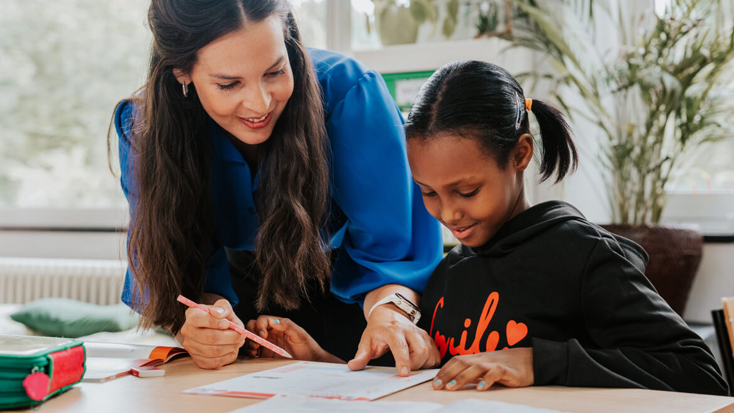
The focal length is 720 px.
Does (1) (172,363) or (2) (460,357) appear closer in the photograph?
(2) (460,357)

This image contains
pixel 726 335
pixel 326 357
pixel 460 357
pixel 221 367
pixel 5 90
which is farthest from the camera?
pixel 5 90

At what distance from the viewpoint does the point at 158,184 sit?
127 centimetres

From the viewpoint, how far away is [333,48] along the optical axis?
2879mm

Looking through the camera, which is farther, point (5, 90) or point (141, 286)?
point (5, 90)

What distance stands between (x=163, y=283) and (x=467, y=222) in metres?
0.54

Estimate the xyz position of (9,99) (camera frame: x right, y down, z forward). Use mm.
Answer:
(-1785, -537, 3599)

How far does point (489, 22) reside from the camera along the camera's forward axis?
240cm

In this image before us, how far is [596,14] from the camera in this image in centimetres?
253

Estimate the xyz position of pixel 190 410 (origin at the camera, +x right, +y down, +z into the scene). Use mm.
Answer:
(-181, 209, 741)

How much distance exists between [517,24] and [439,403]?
1956 mm

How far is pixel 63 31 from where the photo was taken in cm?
350

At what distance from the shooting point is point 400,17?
8.21 ft

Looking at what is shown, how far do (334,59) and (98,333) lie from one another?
173cm

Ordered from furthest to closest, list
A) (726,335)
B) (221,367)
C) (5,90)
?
(5,90)
(726,335)
(221,367)

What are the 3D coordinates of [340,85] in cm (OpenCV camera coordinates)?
(-5, -22, 130)

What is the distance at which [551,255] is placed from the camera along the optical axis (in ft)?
3.30

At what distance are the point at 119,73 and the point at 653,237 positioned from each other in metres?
2.53

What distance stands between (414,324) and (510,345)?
0.55 feet

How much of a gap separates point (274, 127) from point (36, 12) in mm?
2793

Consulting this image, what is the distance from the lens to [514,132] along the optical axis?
3.65ft

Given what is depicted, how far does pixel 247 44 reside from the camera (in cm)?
112

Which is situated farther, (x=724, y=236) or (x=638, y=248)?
(x=724, y=236)
